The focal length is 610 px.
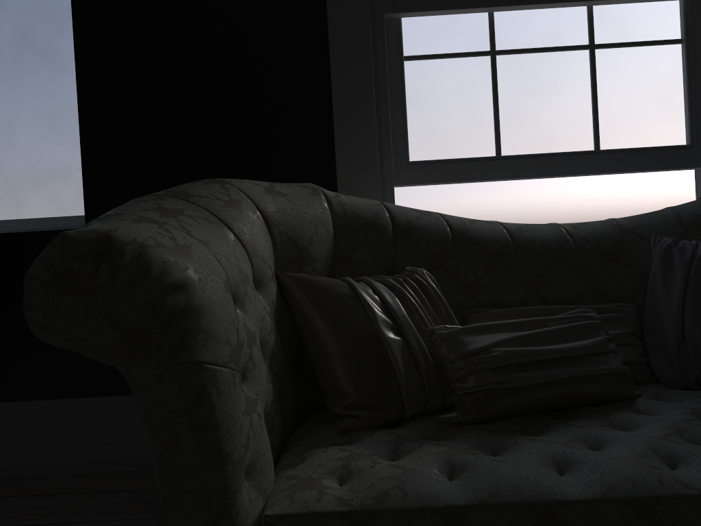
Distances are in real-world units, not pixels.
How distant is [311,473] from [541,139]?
1967 mm

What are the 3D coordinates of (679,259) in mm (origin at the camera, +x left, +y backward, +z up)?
(-981, -1810, 47)

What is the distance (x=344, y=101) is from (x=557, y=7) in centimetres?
100

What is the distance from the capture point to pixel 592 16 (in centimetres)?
262

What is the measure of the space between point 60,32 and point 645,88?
279 centimetres

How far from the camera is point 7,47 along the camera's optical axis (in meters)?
3.03

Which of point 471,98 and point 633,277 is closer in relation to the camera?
point 633,277

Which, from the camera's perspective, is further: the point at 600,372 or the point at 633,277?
the point at 633,277

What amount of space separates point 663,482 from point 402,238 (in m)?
1.10

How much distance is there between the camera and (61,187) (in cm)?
304

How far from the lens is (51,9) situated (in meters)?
3.03

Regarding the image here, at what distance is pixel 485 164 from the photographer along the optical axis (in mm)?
2620

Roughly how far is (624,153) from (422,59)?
0.96 metres

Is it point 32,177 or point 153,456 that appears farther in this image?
point 32,177

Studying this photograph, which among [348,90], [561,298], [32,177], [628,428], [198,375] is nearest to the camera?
[198,375]

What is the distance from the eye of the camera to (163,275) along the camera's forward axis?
1.06 meters

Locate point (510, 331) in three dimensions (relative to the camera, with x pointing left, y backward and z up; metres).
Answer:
(-0.42, -1.59, -0.15)

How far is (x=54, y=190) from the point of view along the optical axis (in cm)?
304

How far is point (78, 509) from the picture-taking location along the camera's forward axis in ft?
7.42

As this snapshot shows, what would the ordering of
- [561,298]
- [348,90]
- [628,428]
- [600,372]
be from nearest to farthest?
[628,428], [600,372], [561,298], [348,90]

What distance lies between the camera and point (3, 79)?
120 inches

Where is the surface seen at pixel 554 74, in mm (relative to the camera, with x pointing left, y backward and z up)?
(-887, -2636, 869)

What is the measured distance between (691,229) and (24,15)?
3.16 metres
